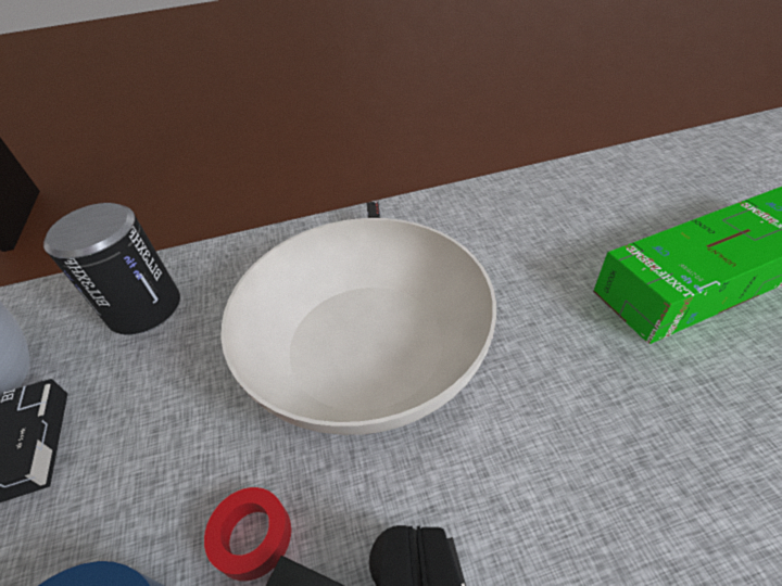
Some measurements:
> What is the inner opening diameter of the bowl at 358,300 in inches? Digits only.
8.6
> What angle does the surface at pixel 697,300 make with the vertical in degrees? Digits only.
1
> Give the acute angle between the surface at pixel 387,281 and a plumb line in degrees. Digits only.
56
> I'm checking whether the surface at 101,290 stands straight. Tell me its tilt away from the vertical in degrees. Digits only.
0
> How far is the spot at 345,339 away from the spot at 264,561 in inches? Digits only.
7.5
